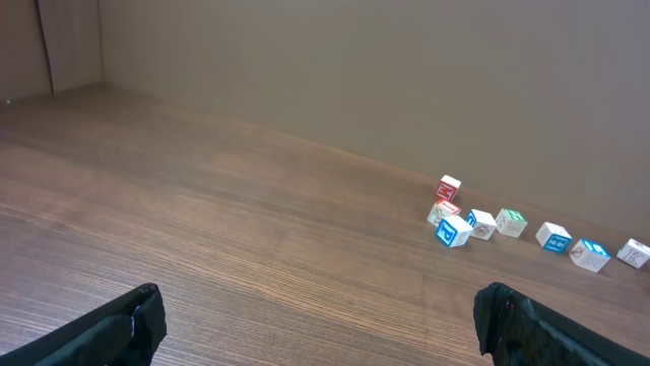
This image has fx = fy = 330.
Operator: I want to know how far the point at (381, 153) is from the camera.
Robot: 63.6 cm
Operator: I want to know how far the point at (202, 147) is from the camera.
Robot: 51.9 cm
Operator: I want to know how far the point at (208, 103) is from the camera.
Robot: 64.8 cm
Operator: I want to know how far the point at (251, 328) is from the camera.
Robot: 27.3 cm
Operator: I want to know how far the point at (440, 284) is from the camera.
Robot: 37.6 cm
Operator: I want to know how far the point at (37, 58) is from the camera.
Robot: 52.0 cm
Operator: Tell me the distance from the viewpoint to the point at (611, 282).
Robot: 46.4 cm
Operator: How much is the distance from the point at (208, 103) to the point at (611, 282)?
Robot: 72.8 cm
